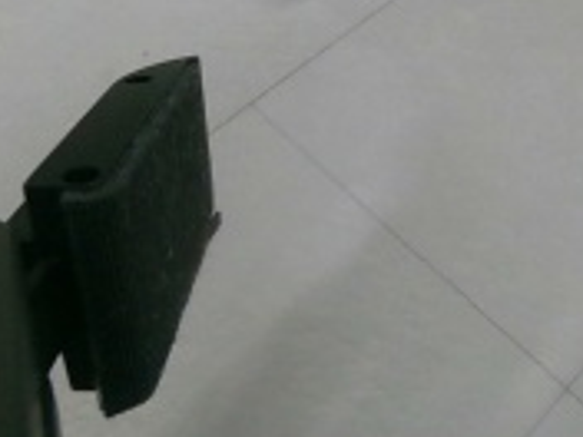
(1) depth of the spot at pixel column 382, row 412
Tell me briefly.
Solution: Close to 13.7cm.
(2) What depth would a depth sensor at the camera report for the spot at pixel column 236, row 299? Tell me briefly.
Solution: 14.8cm or so.
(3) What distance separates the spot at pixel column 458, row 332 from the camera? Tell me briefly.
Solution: Looks like 14.3cm.
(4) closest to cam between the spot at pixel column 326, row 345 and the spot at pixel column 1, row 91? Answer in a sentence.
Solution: The nearer one is the spot at pixel column 326, row 345.
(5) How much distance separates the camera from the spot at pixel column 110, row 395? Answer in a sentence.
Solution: It's 9.0cm away.
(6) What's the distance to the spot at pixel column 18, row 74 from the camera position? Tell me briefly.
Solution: About 17.6cm from the camera.
